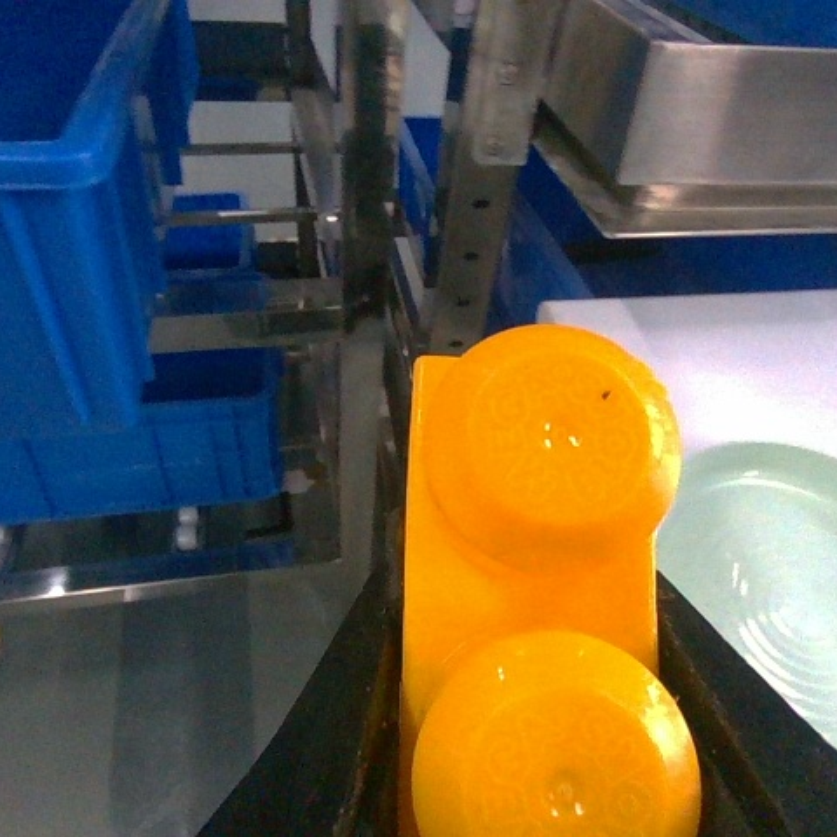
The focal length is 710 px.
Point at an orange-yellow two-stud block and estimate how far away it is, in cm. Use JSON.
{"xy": [543, 728], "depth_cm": 6.5}
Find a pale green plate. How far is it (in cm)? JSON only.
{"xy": [822, 574], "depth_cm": 36.1}
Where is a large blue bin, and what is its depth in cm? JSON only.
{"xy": [201, 449], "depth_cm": 80.2}
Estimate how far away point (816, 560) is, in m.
0.365
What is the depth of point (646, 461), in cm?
7.1
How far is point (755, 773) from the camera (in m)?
0.064
